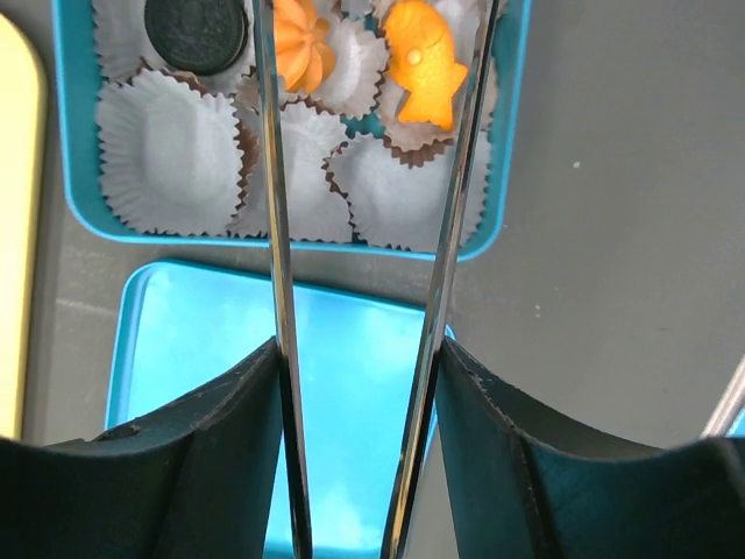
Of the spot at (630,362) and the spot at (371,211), the spot at (371,211) is higher.
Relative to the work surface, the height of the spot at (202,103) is 1.0 inches.
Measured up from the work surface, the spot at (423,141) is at 0.7 inches.
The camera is 10.0 inches above the work surface.
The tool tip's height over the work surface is 4.4 inches.
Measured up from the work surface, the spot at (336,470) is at 0.0 inches.
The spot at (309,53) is 1.1 inches above the work surface.
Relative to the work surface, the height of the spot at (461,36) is 0.7 inches.
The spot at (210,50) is 0.7 inches above the work surface.
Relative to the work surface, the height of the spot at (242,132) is 1.1 inches.
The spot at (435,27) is 0.9 inches above the work surface.
